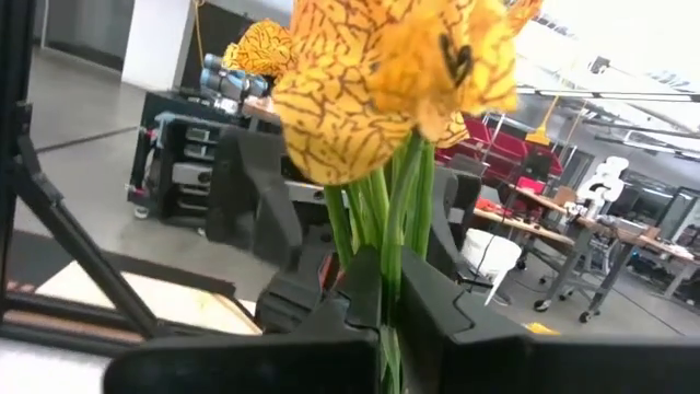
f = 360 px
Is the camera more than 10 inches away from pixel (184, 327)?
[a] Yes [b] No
a
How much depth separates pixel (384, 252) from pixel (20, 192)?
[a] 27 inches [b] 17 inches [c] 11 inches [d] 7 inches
c
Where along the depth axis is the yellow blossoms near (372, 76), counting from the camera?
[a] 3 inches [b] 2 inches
a
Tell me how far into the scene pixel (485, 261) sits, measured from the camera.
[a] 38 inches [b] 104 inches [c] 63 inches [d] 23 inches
b
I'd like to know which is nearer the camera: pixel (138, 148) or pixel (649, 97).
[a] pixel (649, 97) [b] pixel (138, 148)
b
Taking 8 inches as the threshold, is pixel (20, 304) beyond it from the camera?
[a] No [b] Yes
b
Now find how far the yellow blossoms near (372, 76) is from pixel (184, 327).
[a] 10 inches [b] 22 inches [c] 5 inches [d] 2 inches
b
